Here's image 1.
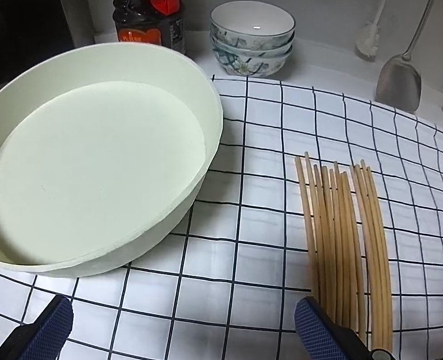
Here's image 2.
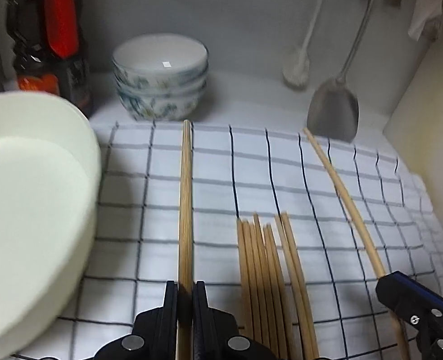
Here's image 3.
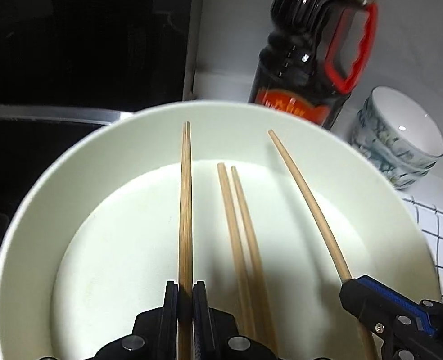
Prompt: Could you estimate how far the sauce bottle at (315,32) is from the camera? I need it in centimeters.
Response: 20.8 centimeters.

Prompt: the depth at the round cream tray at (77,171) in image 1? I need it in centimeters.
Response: 26.1 centimeters.

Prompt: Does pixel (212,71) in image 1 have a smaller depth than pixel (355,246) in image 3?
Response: No.

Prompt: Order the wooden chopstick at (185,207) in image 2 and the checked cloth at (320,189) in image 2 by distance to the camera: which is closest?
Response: The wooden chopstick.

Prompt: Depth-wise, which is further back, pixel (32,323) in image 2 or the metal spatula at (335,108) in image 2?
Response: The metal spatula at (335,108) in image 2.

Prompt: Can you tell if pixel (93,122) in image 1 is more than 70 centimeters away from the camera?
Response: No.

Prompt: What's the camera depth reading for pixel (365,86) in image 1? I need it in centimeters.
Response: 45.2 centimeters.

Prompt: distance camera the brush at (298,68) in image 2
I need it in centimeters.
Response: 41.0 centimeters.

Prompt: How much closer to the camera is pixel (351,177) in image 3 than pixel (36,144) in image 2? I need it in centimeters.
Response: 3.5 centimeters.

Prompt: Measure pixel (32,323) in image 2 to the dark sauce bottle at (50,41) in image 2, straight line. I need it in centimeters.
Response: 29.9 centimeters.

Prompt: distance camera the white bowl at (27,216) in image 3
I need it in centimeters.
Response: 13.0 centimeters.

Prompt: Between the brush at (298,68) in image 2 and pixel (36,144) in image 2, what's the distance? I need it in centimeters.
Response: 38.7 centimeters.

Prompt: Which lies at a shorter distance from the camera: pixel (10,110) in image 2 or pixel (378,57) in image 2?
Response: Pixel (10,110) in image 2.

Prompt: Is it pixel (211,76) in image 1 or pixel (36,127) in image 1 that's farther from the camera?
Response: Pixel (211,76) in image 1.

